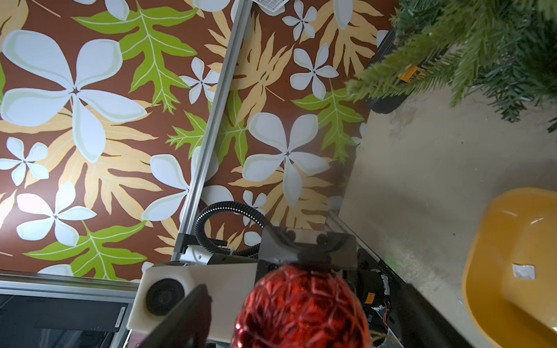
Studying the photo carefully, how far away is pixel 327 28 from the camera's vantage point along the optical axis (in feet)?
2.174

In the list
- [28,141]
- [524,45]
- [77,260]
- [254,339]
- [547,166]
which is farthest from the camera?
[77,260]

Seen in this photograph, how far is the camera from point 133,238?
0.671m

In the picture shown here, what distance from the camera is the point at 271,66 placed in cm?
65.4

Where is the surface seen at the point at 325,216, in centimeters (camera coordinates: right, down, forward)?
(15.3, 12.6, 79.1)

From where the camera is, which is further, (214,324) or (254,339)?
(214,324)

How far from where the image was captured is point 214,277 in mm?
178

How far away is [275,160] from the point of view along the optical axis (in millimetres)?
712

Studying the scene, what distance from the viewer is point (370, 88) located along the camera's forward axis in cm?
11.3

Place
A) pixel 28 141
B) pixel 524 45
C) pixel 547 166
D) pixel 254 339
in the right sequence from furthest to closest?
1. pixel 28 141
2. pixel 547 166
3. pixel 524 45
4. pixel 254 339

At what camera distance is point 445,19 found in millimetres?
108

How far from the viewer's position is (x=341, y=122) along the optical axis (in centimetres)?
73.3

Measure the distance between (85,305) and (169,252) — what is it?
1.068ft

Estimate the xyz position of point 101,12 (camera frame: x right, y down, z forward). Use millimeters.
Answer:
(-379, -326, 551)

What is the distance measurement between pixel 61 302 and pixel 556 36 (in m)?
1.088

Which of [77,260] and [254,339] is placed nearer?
[254,339]

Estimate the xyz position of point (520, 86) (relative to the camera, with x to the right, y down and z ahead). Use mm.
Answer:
(172, -58, 155)

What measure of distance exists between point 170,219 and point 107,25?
0.440 m

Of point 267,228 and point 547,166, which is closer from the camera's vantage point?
point 267,228

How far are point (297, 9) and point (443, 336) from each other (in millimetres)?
727

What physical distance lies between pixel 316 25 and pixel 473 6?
0.631 metres

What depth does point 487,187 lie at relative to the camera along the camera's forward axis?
0.341 m

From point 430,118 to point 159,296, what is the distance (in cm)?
51.7
